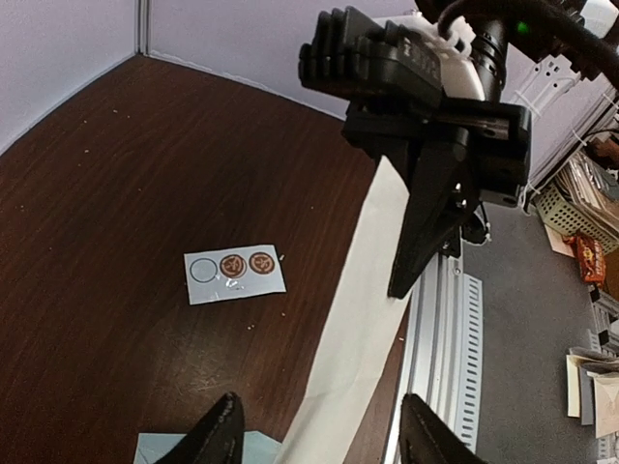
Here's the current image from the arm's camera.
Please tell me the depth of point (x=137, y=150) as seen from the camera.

around 44.2 cm

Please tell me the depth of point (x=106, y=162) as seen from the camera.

around 41.2 cm

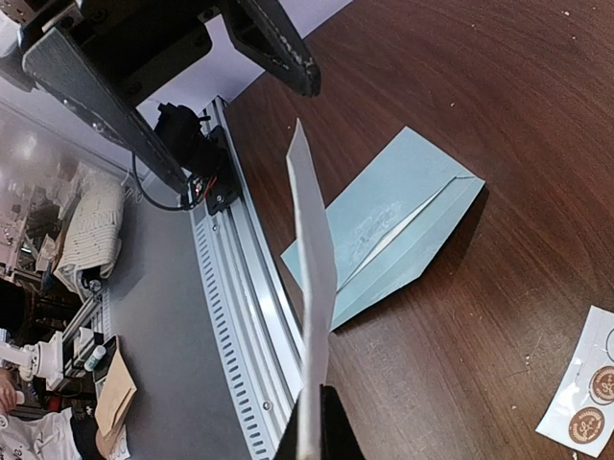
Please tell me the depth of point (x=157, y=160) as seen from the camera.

around 9.0 cm

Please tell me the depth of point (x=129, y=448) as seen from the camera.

around 44.1 cm

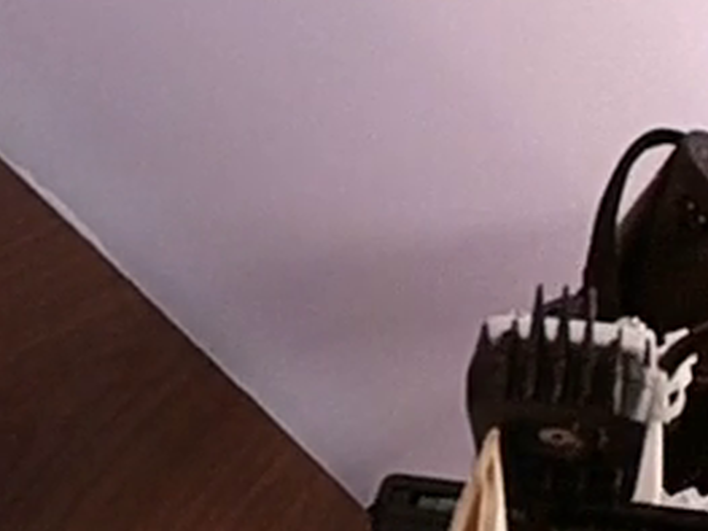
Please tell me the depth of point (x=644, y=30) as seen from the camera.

around 69.7 cm

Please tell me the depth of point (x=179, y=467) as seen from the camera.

around 61.5 cm

